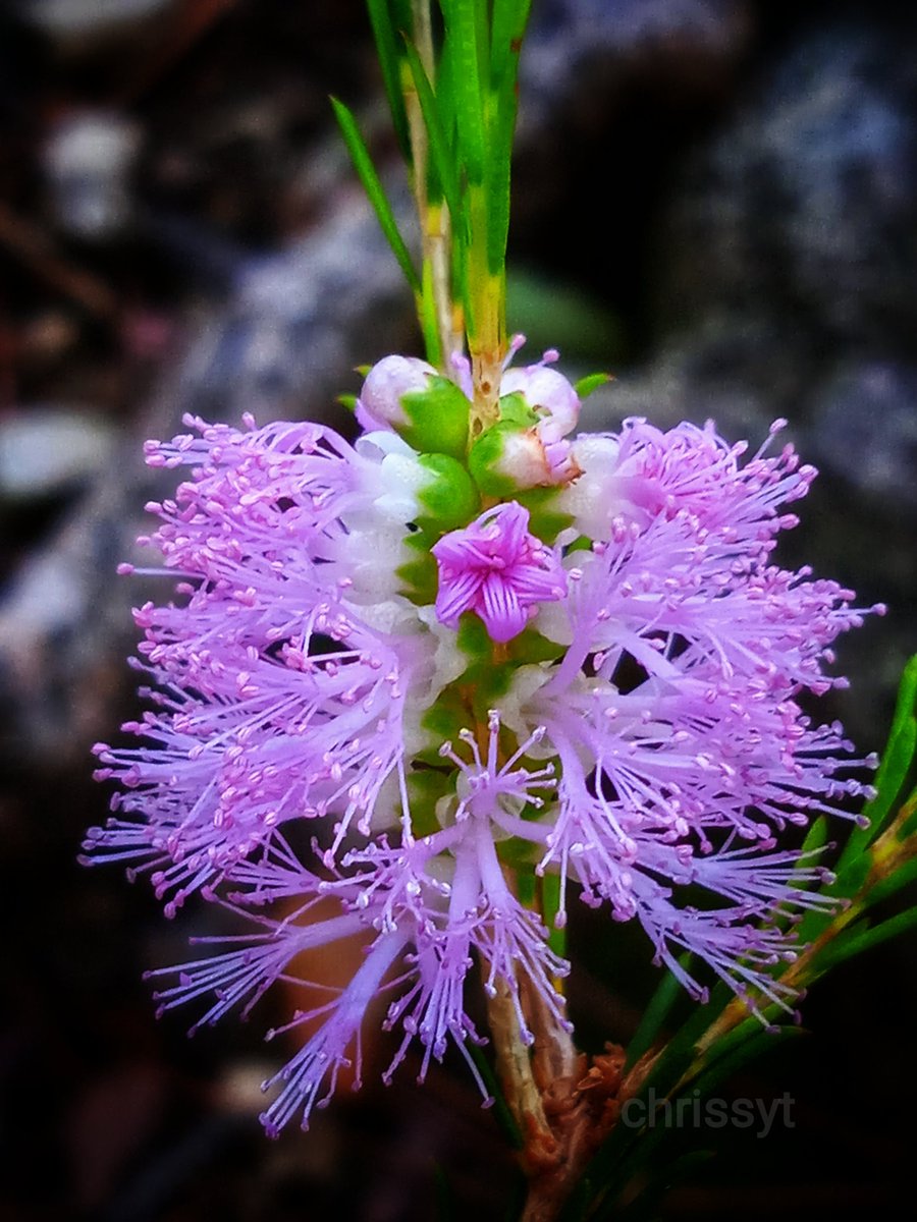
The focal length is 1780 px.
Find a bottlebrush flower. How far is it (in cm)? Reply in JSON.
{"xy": [471, 708], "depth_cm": 7.9}
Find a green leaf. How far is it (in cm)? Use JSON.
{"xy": [375, 190], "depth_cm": 8.0}
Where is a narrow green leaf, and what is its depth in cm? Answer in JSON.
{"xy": [499, 175], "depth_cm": 7.3}
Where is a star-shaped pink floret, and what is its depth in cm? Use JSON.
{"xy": [496, 572], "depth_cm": 7.4}
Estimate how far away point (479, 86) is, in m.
0.072
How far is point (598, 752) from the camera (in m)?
0.076
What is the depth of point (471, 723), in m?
0.079
